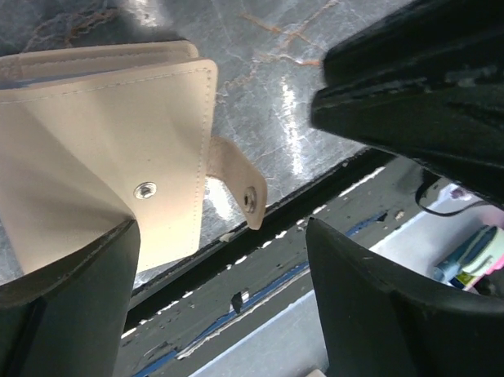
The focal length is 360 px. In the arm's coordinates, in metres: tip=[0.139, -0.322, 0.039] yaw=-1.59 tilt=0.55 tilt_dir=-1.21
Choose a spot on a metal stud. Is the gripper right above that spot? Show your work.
Metal stud: at (144, 189)
Where the gripper would land: (206, 205)
Error right in the picture ≈ -0.025 m
Error up in the picture ≈ 0.021 m
Picture right, in the arm's axes = (cos(yaw), sin(yaw)) = (cos(-1.59), sin(-1.59)) = (-0.019, -1.000)
Picture up, in the arm's axes = (-sin(yaw), cos(yaw)) = (1.000, -0.019)
Move = error right × picture right + error up × picture up = -0.025 × (-0.019, -1.000) + 0.021 × (1.000, -0.019) = (0.021, 0.025) m
New position = tip + move = (0.139, -0.322) + (0.021, 0.025) = (0.160, -0.297) m
Distance to move = √(0.021² + 0.025²) = 0.033 m
Lined up (within 0.02 m)? 0.033 ≥ 0.02, so no
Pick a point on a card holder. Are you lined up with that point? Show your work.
Card holder: at (87, 141)
Where the gripper would land: (206, 205)
Error right in the picture ≈ -0.041 m
Error up in the picture ≈ 0.049 m
Picture right, in the arm's axes = (cos(yaw), sin(yaw)) = (cos(-1.59), sin(-1.59)) = (-0.019, -1.000)
Picture up, in the arm's axes = (-sin(yaw), cos(yaw)) = (1.000, -0.019)
Move = error right × picture right + error up × picture up = -0.041 × (-0.019, -1.000) + 0.049 × (1.000, -0.019) = (0.050, 0.040) m
New position = tip + move = (0.139, -0.322) + (0.050, 0.040) = (0.189, -0.282) m
Distance to move = √(0.050² + 0.040²) = 0.064 m
Lined up (within 0.02 m)? 0.064 ≥ 0.02, so no
